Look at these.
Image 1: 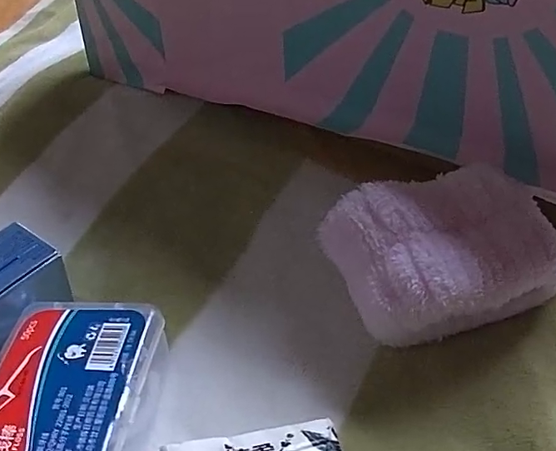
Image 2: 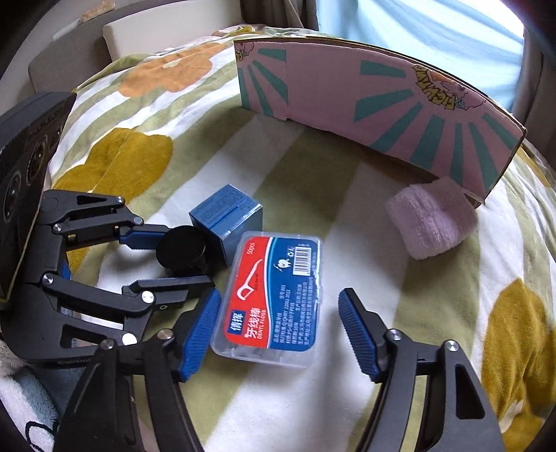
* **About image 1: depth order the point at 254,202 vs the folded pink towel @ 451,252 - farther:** point at 254,202
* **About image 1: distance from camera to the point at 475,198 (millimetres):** 162
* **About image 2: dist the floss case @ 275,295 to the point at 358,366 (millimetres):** 64
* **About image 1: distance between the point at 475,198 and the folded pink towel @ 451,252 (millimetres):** 28
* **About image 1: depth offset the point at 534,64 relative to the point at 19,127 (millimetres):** -122
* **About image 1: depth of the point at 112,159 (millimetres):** 250
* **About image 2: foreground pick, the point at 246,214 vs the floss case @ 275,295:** floss case @ 275,295
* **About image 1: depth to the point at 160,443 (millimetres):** 138
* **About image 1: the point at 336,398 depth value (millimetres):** 148
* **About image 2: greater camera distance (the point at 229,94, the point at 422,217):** point at 229,94
